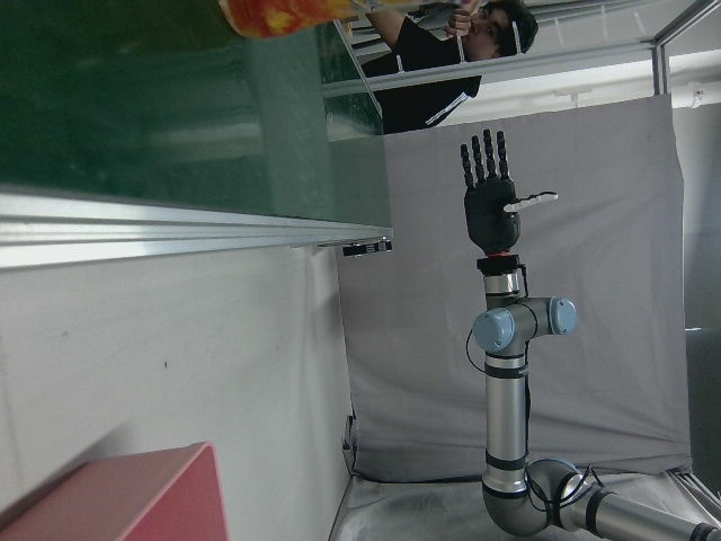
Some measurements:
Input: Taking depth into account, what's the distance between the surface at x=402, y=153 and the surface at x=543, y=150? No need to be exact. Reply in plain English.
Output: Straight-line distance, the surface at x=402, y=153 to the surface at x=543, y=150: 0.4 m.
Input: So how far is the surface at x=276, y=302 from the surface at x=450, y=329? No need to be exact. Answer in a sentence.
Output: A straight line from the surface at x=276, y=302 to the surface at x=450, y=329 would be 0.7 m long.
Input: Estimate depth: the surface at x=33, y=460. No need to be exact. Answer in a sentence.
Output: Seen from the camera, the surface at x=33, y=460 lies at a depth of 0.4 m.
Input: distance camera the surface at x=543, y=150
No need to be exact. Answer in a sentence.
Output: The range from the camera to the surface at x=543, y=150 is 1.4 m.
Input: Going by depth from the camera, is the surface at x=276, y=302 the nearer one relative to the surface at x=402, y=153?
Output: Yes
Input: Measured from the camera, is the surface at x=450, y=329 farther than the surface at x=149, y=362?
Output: Yes
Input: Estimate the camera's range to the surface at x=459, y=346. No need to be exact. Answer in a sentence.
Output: The distance from the camera to the surface at x=459, y=346 is 1.5 m.
